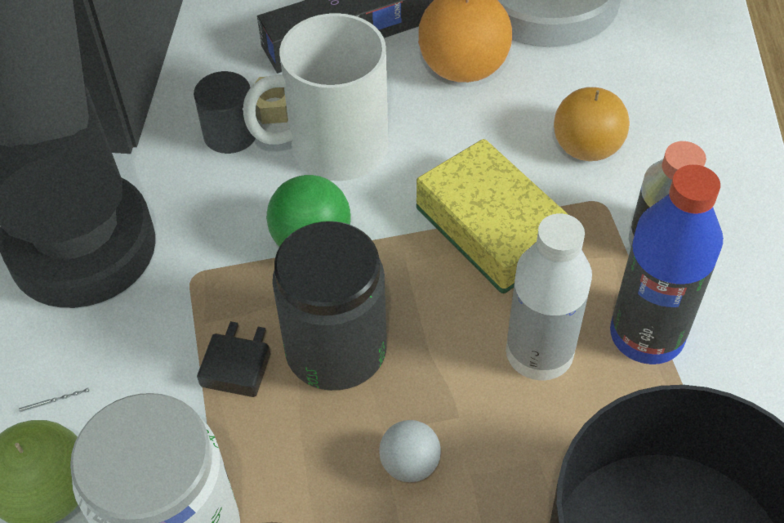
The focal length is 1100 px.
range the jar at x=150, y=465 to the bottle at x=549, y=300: 27.9 centimetres
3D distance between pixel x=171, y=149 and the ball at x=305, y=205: 18.3 centimetres
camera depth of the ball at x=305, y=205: 84.1 centimetres
